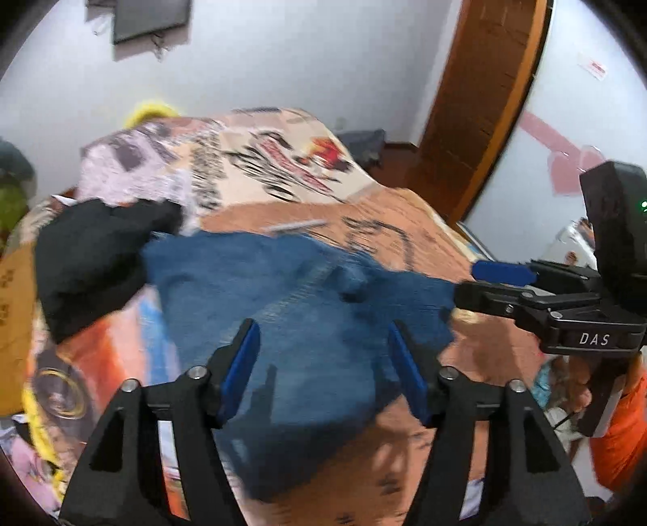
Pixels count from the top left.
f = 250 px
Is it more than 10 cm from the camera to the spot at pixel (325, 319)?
yes
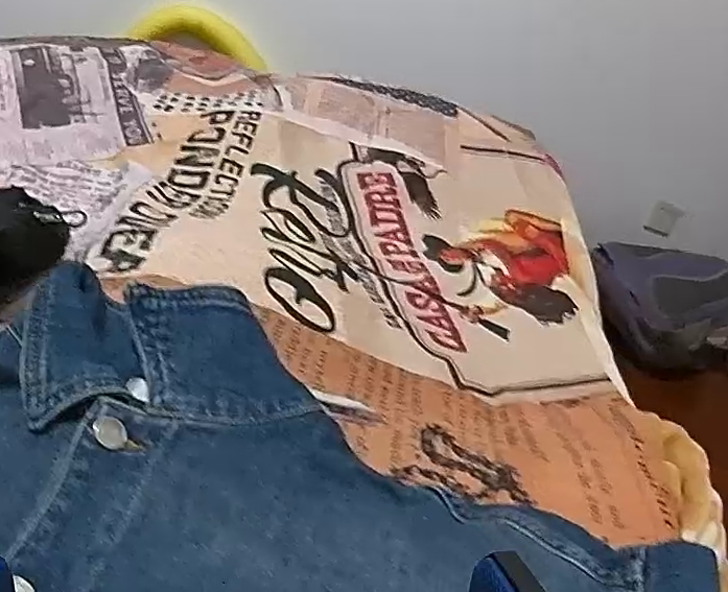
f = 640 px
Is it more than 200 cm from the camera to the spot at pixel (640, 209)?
no
